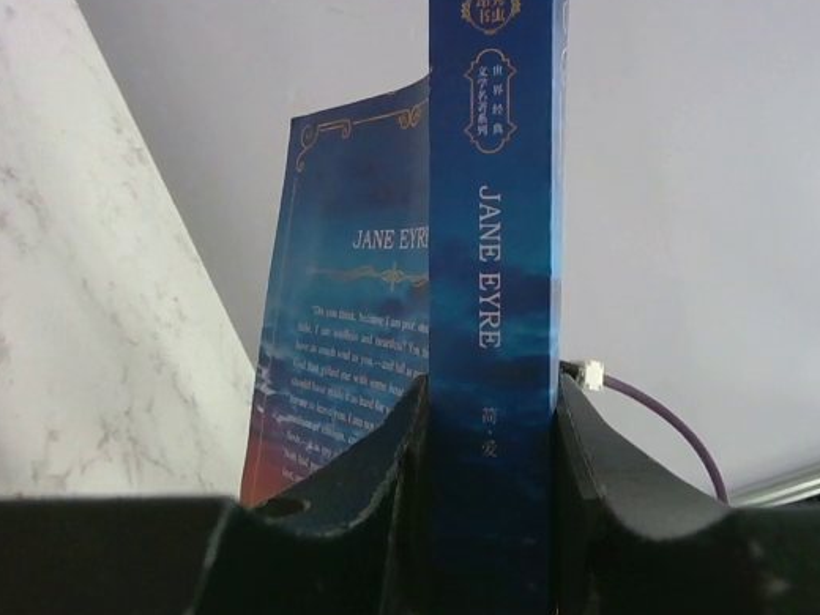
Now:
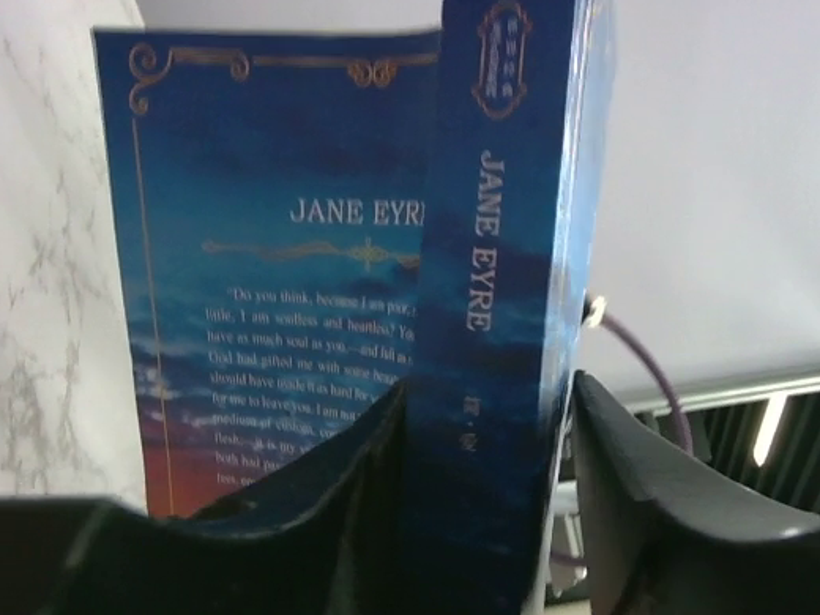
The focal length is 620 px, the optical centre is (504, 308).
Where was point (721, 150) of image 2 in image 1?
[711, 248]
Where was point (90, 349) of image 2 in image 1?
hidden
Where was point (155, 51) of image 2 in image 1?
moved
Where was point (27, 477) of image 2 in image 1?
hidden
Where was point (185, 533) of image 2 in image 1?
on the gripper
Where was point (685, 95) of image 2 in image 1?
[660, 209]
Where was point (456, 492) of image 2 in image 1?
moved
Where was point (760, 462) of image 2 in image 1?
out of view
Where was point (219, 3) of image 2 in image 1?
[258, 222]
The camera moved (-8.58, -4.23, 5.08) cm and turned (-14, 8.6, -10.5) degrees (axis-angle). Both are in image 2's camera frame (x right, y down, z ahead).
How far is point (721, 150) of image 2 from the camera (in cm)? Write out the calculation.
In image 1: (711, 248)
Lens distortion: small
With the camera's turn undone = (711, 248) rotated by (14, -8.6, 10.5) degrees = (640, 126)
Disparity in x = 640 − 721 = -81 px
Pixels from centre = 640 − 504 = 136 px
Depth = (focal length × move right − pixels from centre × move ahead) ÷ disparity = (620 × (-8.58) − 136 × 5.08) ÷ (-81) = (-5319.6 − 690.88) ÷ (-81) = -6010.48 ÷ (-81) = 74.2 cm
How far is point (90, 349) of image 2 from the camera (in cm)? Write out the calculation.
In image 1: hidden, so can't triangulate
Estimated depth ≈ 36.7 cm
